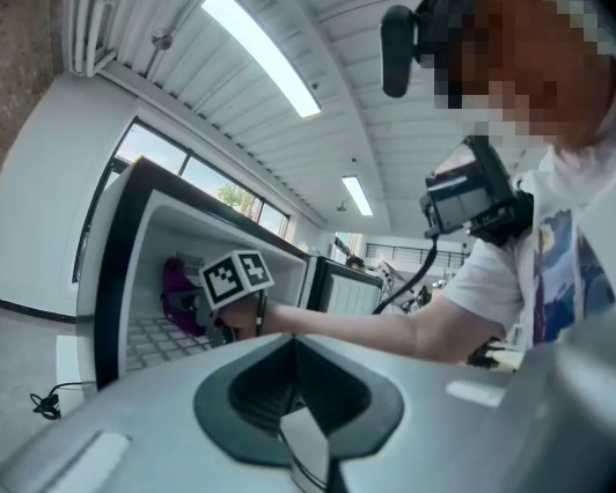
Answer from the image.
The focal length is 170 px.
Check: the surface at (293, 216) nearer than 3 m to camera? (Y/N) N.
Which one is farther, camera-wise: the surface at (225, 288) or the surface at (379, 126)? surface at (379, 126)
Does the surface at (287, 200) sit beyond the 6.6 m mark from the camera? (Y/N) N.
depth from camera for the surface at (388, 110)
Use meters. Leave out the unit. 1.34
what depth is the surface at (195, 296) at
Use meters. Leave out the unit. 0.24
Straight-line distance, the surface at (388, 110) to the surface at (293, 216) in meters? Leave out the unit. 2.89
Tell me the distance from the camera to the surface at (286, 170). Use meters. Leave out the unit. 2.79
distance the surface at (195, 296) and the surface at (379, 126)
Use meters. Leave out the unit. 2.09
